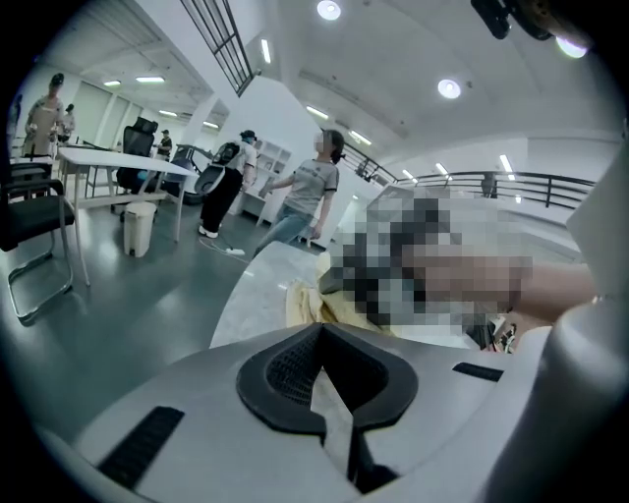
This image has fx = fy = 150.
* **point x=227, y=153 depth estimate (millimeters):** 1578
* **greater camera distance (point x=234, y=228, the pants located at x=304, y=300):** point x=234, y=228
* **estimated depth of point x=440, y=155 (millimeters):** 4276
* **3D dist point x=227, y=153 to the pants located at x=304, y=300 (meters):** 2.239
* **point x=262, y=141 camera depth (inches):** 116.4
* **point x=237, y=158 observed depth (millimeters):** 1590
